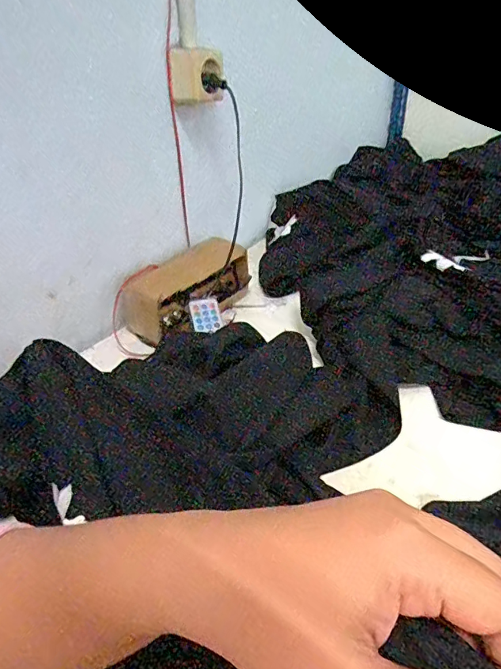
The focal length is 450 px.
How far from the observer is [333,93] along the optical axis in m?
0.912

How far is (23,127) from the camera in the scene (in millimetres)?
372

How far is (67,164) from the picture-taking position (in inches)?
18.03

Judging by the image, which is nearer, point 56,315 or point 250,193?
point 56,315

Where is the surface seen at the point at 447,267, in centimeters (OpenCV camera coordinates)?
(26.3, -8.9, 60.8)

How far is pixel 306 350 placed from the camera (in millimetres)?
484

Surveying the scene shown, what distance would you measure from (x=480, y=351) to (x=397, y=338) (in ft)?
0.310

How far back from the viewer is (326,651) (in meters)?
0.140

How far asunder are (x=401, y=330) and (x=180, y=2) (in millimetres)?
477

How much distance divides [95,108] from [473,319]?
0.489m

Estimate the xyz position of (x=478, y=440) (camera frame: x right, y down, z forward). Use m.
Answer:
(0.237, 0.110, 0.471)

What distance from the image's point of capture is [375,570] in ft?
0.479

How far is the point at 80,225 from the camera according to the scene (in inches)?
20.61

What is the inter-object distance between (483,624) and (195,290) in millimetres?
527

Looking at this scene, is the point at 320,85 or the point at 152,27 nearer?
the point at 152,27

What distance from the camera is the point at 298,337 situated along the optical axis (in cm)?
48.1

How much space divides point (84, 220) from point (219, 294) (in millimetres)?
209

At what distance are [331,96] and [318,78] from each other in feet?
0.210

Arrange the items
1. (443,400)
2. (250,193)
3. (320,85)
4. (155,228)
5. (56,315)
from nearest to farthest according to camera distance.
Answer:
(443,400)
(56,315)
(155,228)
(250,193)
(320,85)

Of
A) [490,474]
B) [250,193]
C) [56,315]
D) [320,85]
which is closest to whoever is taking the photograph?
[490,474]

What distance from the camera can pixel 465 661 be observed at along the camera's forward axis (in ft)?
0.507

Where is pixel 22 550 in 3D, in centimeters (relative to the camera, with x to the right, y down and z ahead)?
(-10.7, 10.1, 21.4)

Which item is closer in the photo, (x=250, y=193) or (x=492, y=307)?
(x=492, y=307)
